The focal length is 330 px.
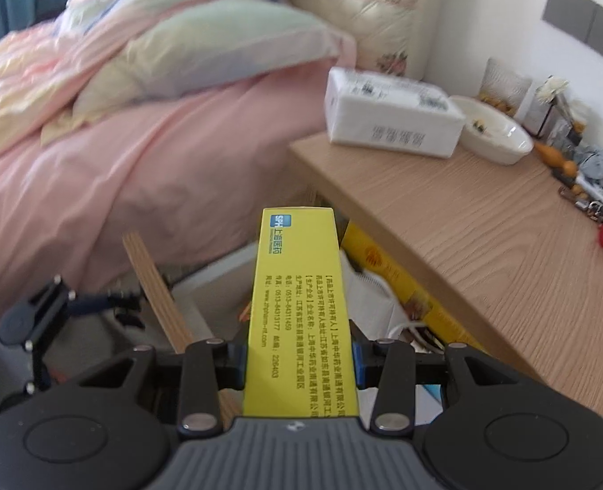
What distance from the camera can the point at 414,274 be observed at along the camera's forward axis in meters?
0.249

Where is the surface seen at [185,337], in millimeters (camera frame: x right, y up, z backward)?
(-78, -62, -206)

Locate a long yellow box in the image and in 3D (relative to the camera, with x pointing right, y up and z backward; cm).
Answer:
[301, 311], at (0.0, -2.5, -12.4)

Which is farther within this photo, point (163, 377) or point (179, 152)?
point (179, 152)

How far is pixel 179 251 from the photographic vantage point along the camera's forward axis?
387 mm

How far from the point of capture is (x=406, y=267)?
0.252 metres

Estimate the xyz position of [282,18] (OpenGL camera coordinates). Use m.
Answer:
(-0.026, 0.314, -0.378)

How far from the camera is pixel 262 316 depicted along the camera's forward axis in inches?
4.79

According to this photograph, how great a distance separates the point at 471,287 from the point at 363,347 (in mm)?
156

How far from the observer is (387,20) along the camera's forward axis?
17.99 inches

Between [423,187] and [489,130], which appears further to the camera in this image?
[489,130]

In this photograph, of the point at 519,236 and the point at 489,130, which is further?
the point at 489,130

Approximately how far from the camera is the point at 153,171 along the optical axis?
0.337 m

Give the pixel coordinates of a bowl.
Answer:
[496, 134]

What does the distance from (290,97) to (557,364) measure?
445 millimetres

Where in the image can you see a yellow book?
[407, 284]

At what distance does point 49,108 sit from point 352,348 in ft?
1.596

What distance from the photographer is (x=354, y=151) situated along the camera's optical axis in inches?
12.39

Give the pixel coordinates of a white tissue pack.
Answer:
(389,111)

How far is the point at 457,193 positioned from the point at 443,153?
54mm

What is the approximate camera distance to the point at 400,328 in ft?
1.008
